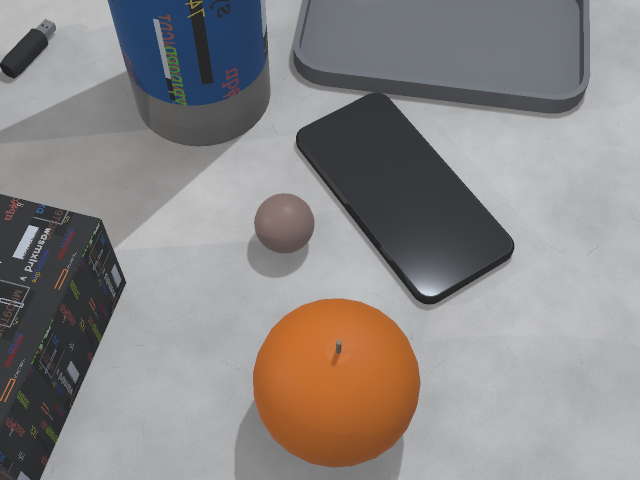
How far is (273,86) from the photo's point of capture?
0.57 meters

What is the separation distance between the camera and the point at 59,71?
1.879 feet

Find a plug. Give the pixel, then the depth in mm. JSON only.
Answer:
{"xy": [27, 49], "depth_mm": 566}

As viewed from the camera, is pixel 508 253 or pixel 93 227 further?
pixel 508 253

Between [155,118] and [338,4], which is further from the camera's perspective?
[338,4]

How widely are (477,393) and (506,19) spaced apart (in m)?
0.27

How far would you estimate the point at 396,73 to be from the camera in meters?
0.57

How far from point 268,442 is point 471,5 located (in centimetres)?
33.7

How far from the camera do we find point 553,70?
0.57 meters

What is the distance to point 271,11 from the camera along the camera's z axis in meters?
0.60

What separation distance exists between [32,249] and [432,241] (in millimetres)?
219

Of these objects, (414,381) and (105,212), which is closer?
(414,381)

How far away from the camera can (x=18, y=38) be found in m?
0.59

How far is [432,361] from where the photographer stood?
0.47m

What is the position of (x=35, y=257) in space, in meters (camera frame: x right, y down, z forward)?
(-0.138, 0.009, 0.421)

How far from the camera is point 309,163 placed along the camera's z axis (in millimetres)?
537

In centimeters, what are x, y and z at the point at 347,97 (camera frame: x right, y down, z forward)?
(1.8, -9.3, 56.4)

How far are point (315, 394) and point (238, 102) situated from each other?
20.8 cm
